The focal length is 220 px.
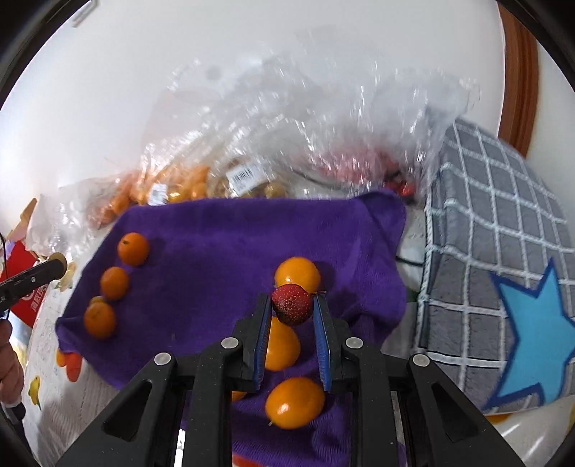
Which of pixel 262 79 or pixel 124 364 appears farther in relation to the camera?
pixel 262 79

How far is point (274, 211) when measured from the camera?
21.5 centimetres

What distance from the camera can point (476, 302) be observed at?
4.87 inches

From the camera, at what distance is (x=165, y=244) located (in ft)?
0.800

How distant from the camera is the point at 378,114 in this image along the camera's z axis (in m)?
0.163

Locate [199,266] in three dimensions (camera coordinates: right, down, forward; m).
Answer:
(-0.094, 0.022, 0.213)

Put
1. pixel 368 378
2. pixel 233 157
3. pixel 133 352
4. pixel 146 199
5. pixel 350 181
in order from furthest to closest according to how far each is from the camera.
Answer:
pixel 146 199
pixel 233 157
pixel 350 181
pixel 133 352
pixel 368 378

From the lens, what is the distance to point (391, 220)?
0.636ft

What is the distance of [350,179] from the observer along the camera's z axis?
225 millimetres

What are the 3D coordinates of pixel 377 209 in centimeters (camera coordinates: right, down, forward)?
(7.9, -3.2, 19.1)

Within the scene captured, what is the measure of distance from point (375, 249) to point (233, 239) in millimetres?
144

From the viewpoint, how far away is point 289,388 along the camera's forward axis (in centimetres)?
10.8

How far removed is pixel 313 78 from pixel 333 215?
15.4 centimetres

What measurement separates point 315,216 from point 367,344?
0.472ft

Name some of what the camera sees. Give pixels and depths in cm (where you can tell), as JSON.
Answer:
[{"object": "small red fruit", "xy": [292, 304], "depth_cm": 11.3}, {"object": "blue star", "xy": [503, 280]}]

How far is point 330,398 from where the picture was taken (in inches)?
4.47

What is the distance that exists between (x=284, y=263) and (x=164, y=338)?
0.129 meters

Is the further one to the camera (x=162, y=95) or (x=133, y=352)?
(x=162, y=95)
